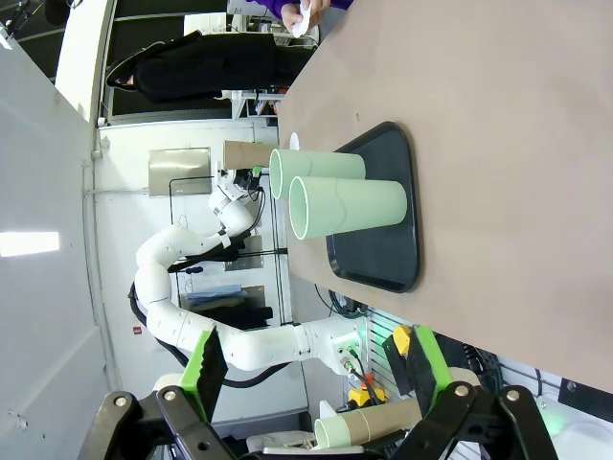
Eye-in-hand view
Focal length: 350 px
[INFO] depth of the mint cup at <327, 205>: 44.5 centimetres.
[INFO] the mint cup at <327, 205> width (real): 7.1 centimetres.
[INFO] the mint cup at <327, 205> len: 17.2 centimetres.
